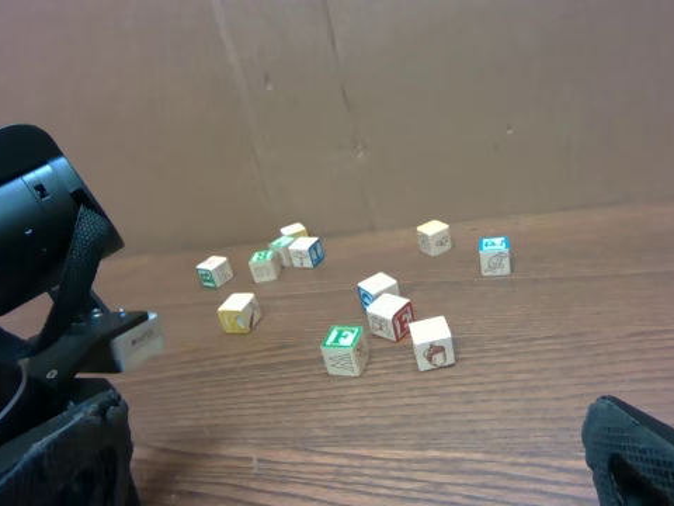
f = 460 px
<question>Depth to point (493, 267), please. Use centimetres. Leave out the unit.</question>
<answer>47.0</answer>
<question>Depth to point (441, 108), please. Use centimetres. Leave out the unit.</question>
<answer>55.7</answer>
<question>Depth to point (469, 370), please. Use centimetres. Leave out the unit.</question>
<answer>35.8</answer>
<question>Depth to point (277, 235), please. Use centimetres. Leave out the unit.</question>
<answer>71.2</answer>
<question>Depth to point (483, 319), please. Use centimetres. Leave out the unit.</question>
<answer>41.1</answer>
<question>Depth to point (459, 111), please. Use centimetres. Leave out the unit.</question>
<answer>55.3</answer>
